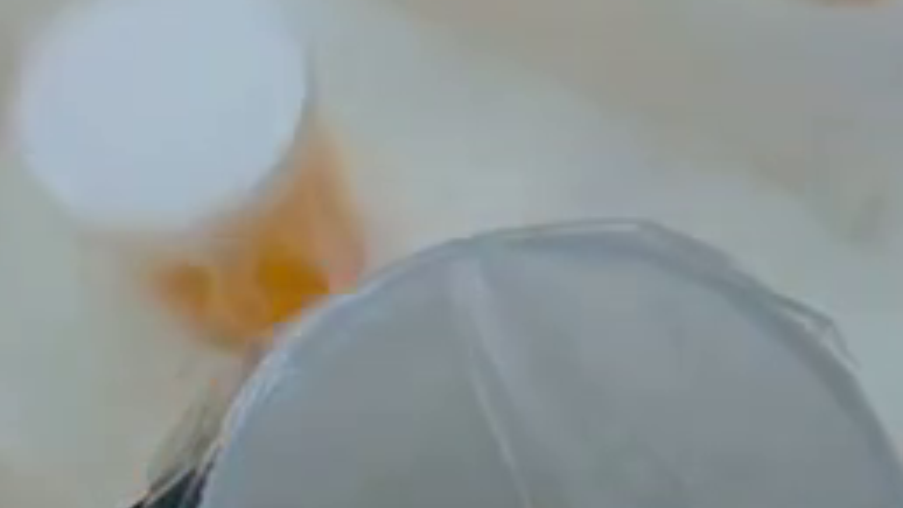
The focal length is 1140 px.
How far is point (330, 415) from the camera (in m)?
0.073
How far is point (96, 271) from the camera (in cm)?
23.4
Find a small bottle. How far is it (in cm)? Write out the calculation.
Pixel: (169, 124)
Edges: (79, 220), (310, 94)
Apparent size = sqrt((310 - 79)^2 + (220 - 94)^2) = 263 px
True size: about 3.8 cm
Distance from the camera = focal length * true size / apparent size = 1140 * 3.8 / 263 = 16.5 cm
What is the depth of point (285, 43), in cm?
16.8
